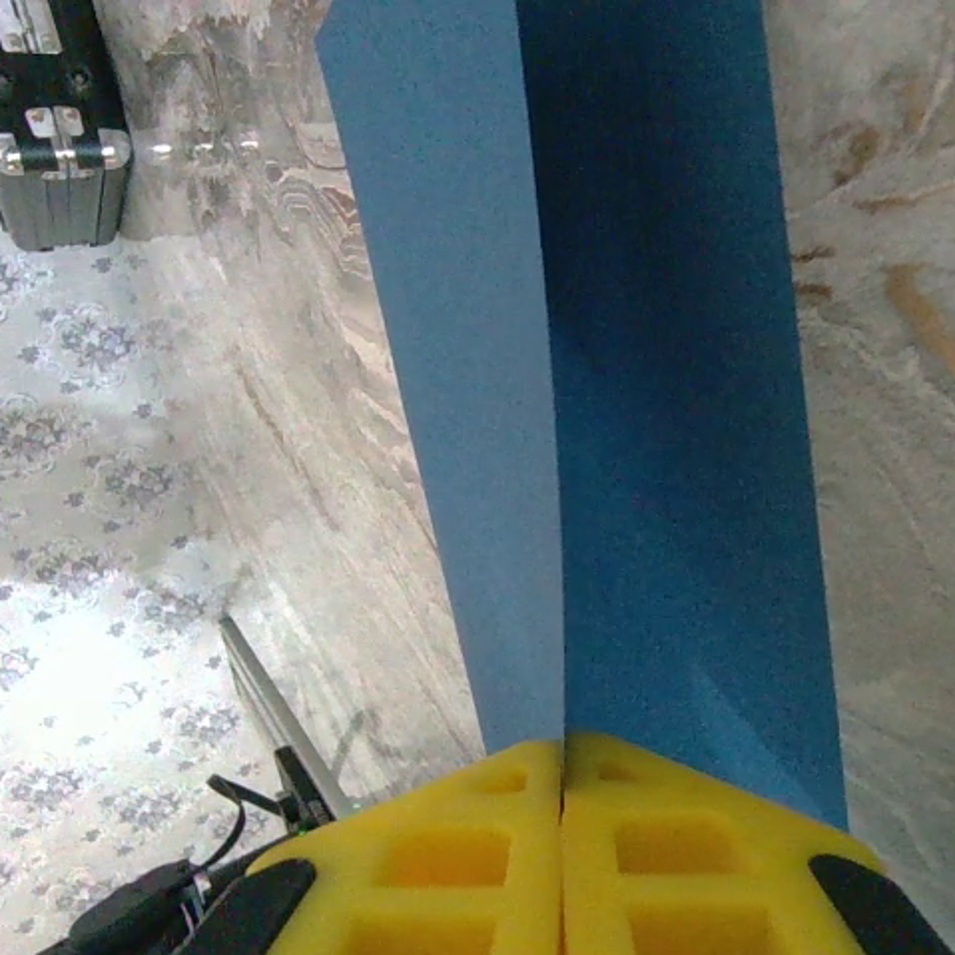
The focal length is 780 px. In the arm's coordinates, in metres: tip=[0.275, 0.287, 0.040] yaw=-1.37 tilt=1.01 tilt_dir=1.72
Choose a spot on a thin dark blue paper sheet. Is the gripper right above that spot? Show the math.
Thin dark blue paper sheet: pixel (682, 563)
Spot straight below the gripper: (701, 708)
Gap right in the image ≈ -0.004 m
Gap up in the image ≈ 0.020 m
Image right, in the arm's axes = (cos(yaw), sin(yaw)) = (cos(-1.37), sin(-1.37)) = (0.199, -0.980)
Image up, in the arm's axes = (-sin(yaw), cos(yaw)) = (0.980, 0.199)
Move = gap right × image right + gap up × image up = -0.004 × (0.199, -0.980) + 0.020 × (0.980, 0.199) = (0.019, 0.008) m
Target = tip + move = (0.275, 0.287) + (0.019, 0.008) = (0.294, 0.295) m
Distance to move = √(0.019² + 0.008²) = 0.021 m
Lined up (within 0.02 m)? 0.021 ≥ 0.02, so no
